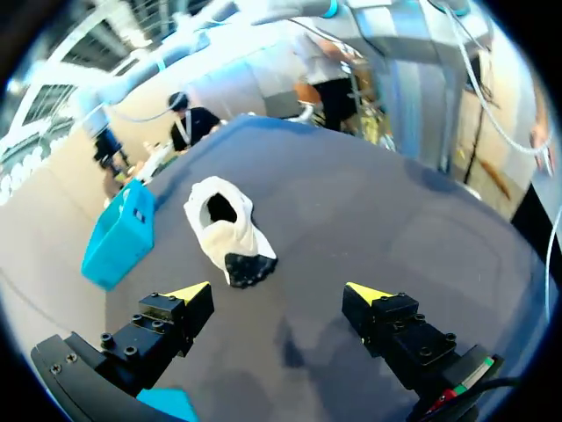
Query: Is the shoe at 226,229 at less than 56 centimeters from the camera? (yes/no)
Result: yes
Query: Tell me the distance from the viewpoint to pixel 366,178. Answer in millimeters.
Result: 343 millimeters, roughly.
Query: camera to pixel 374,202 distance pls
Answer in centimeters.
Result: 30.2 centimeters.
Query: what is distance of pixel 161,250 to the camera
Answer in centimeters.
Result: It's roughly 43.5 centimeters from the lens.
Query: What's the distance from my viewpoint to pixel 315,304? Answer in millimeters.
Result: Around 231 millimeters.
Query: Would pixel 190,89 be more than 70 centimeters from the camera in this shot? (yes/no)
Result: yes
